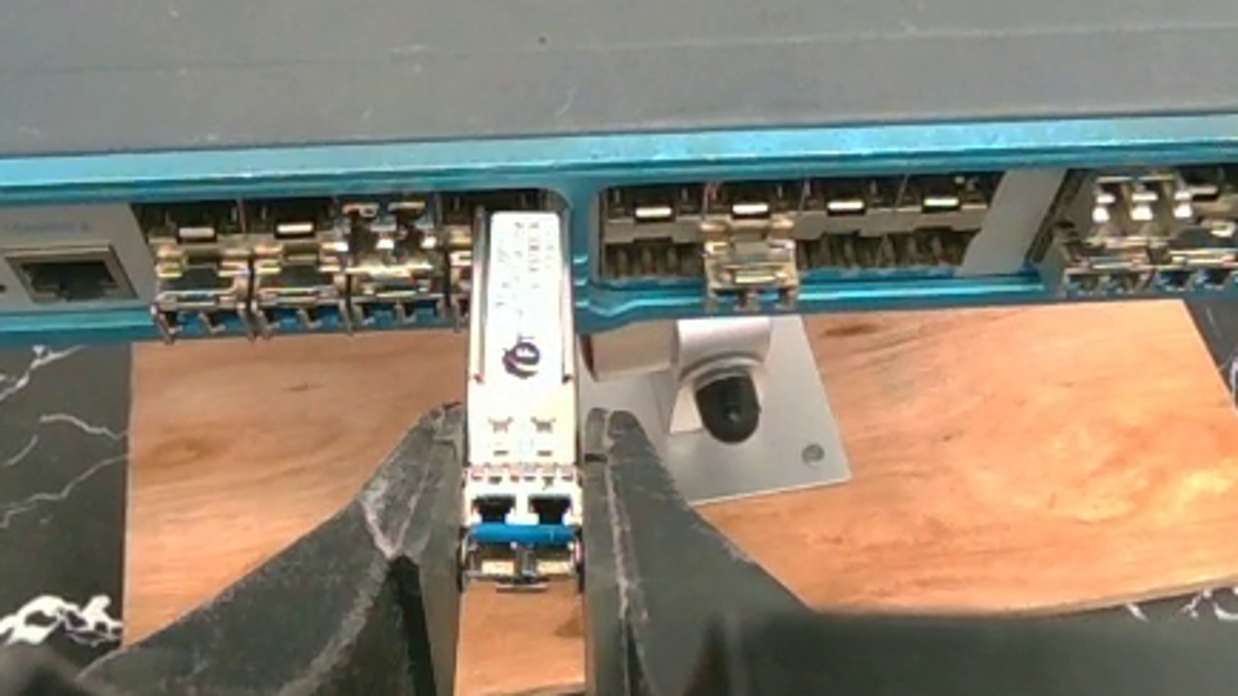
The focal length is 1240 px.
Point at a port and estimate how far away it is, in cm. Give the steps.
Location: (61, 272)
Edges: (19, 277), (124, 273)
Apparent size = sqrt((124 - 19)**2 + (277 - 273)**2) = 105 px
Actual size ~ 1.6 cm
Distance from the camera = focal length * actual size / apparent size = 1240 * 1.6 / 105 = 18.9 cm
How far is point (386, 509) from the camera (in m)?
0.108
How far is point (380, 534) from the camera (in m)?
0.101
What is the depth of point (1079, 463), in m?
0.482
